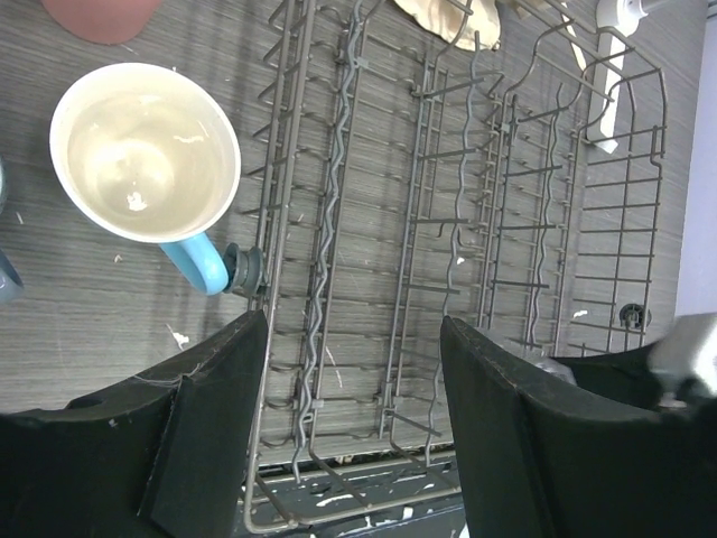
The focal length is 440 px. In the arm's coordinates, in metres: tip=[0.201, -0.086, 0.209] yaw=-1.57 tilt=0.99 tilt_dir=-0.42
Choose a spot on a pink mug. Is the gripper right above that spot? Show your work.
Pink mug: at (98, 21)
Spot straight below the gripper: (245, 296)
Offset right in the picture ~ -0.073 m
Offset up in the picture ~ 0.153 m
Picture right, in the arm's axes = (cos(yaw), sin(yaw)) = (cos(-1.57), sin(-1.57)) = (0.001, -1.000)
Picture up, in the arm's axes = (-sin(yaw), cos(yaw)) = (1.000, 0.001)
Move = offset right * picture right + offset up * picture up = -0.073 * (0.001, -1.000) + 0.153 * (1.000, 0.001) = (0.153, 0.073) m
New position = tip + move = (0.201, -0.086) + (0.153, 0.073) = (0.354, -0.013) m
Distance to move = sqrt(0.153**2 + 0.073**2) = 0.170 m
Lined up (within 0.02 m)? 0.170 >= 0.02, so no
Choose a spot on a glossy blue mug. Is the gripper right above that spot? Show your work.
Glossy blue mug: at (173, 184)
Spot straight below the gripper: (245, 296)
Offset right in the picture ~ -0.028 m
Offset up in the picture ~ 0.071 m
Picture right, in the arm's axes = (cos(yaw), sin(yaw)) = (cos(-1.57), sin(-1.57)) = (0.001, -1.000)
Picture up, in the arm's axes = (-sin(yaw), cos(yaw)) = (1.000, 0.001)
Move = offset right * picture right + offset up * picture up = -0.028 * (0.001, -1.000) + 0.071 * (1.000, 0.001) = (0.071, 0.028) m
New position = tip + move = (0.201, -0.086) + (0.071, 0.028) = (0.272, -0.058) m
Distance to move = sqrt(0.071**2 + 0.028**2) = 0.076 m
Lined up (within 0.02 m)? 0.076 >= 0.02, so no
